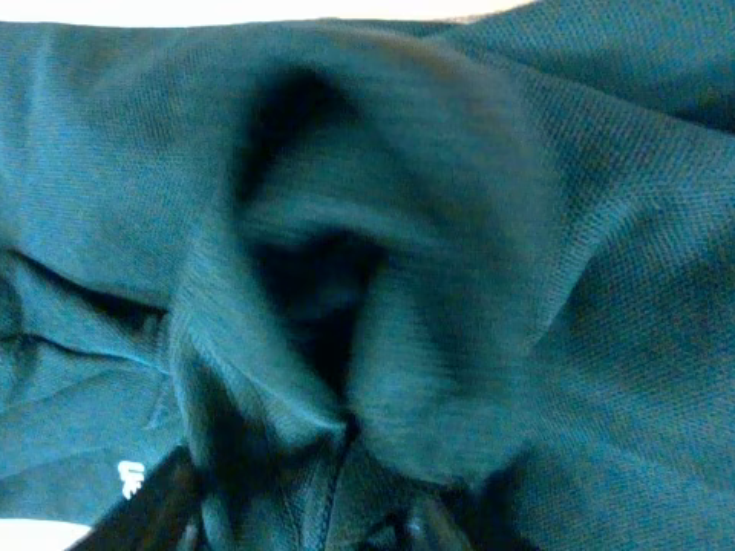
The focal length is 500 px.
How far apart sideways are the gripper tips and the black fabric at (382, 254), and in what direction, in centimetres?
right by 1.3 cm
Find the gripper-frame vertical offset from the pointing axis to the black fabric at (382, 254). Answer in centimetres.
up by 3.7 cm
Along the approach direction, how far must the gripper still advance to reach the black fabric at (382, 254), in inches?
about 0.4 in
